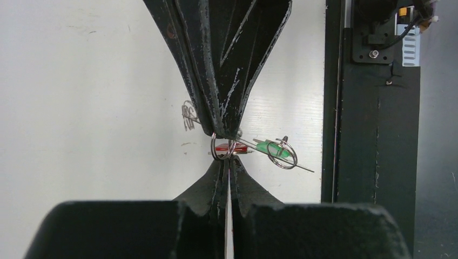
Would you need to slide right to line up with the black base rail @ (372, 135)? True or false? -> True.
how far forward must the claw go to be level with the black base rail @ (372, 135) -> 167 mm.
